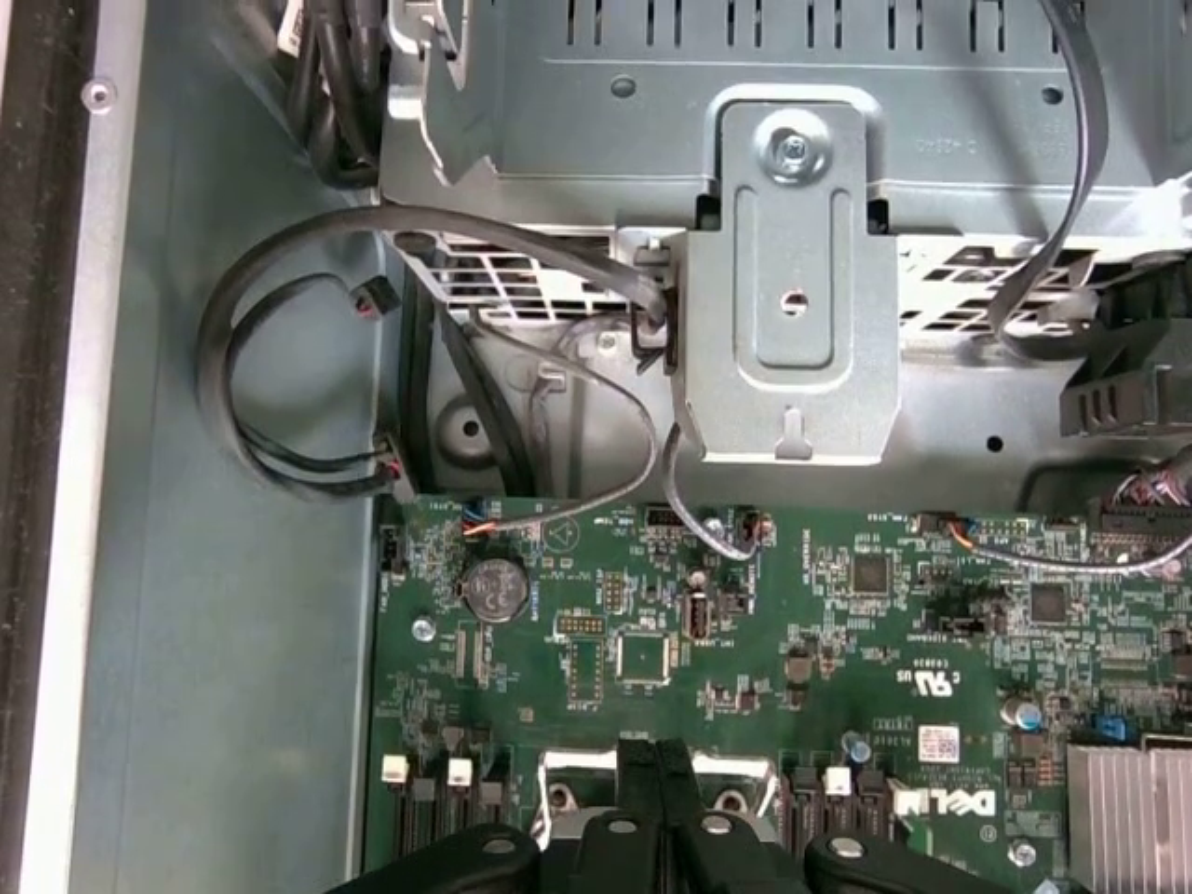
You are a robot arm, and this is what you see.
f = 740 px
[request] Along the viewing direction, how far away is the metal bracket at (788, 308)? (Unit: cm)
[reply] The depth is 16.6 centimeters.
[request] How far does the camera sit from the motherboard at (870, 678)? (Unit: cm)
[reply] Estimated at 23.9 centimeters.
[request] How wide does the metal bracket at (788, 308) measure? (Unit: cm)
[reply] It measures about 4.8 centimeters.
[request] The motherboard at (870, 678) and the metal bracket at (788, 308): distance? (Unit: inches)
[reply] Best guess: 5.4 inches.
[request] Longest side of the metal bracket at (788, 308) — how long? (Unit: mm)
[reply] Maybe 84 millimeters.
